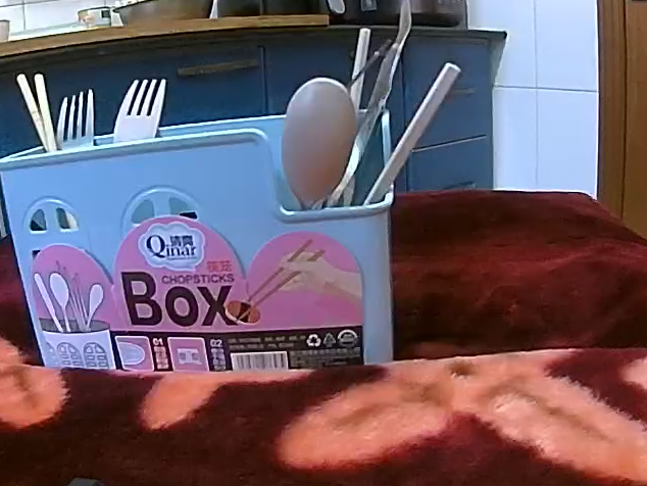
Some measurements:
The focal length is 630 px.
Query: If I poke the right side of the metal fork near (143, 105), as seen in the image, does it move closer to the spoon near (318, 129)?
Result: No.
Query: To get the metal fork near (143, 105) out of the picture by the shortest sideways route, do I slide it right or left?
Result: Left.
